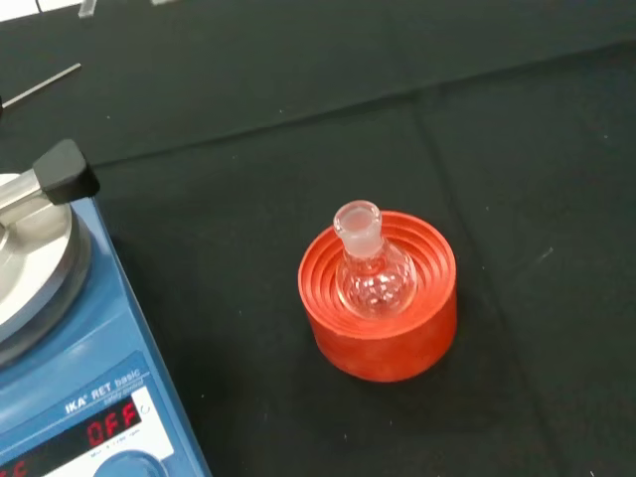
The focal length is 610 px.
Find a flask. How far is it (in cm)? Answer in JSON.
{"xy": [371, 274], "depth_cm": 34.8}
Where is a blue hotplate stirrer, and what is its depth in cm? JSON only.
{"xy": [71, 407], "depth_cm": 33.2}
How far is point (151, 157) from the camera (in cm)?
54.7
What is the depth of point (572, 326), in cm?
36.9
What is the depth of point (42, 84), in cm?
66.0
